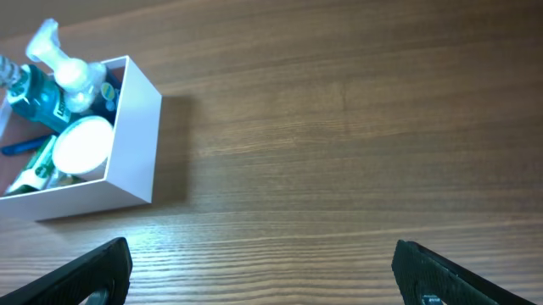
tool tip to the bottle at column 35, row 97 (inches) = 15
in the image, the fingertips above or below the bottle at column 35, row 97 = below
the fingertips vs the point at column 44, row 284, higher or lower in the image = higher
